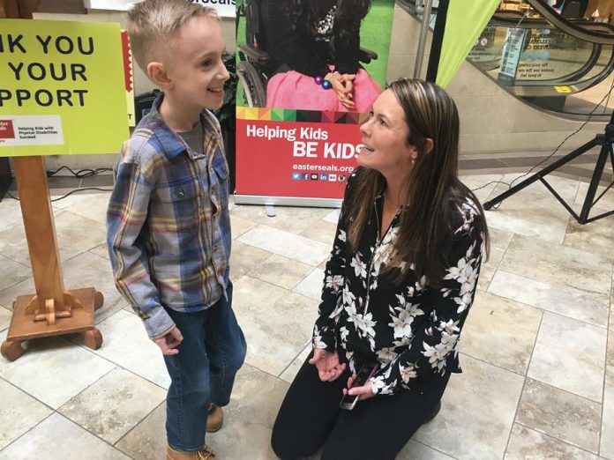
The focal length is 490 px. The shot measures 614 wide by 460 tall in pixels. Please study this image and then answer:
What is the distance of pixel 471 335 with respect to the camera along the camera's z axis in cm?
229

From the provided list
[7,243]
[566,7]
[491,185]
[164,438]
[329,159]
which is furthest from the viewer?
[566,7]

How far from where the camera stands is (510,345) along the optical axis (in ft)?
7.33

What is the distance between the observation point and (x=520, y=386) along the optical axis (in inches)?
78.8

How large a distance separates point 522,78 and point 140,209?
512 centimetres

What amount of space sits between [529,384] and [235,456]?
1215mm

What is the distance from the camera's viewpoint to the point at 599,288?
109 inches

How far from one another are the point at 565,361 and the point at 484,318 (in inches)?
15.5

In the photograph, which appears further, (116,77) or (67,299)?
(67,299)

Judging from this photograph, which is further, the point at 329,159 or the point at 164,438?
the point at 329,159

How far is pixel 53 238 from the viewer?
1940 mm

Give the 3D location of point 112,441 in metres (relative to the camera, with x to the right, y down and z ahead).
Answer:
(-0.64, 0.70, 1.63)

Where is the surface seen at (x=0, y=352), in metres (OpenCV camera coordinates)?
(-1.22, 0.49, 1.97)

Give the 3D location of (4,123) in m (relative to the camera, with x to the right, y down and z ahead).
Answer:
(-1.03, -0.36, 1.69)

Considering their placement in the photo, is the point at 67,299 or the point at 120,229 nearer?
the point at 120,229

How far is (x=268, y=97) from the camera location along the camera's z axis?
3.21 m

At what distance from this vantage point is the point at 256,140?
334 cm

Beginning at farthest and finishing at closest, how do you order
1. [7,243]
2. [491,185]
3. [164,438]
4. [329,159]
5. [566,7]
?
1. [566,7]
2. [491,185]
3. [329,159]
4. [7,243]
5. [164,438]

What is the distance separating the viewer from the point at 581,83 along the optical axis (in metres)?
5.50

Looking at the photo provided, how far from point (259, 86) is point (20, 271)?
175 cm

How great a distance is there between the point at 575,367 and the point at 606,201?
2434 millimetres

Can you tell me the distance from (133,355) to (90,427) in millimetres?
376

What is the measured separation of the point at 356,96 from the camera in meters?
3.23
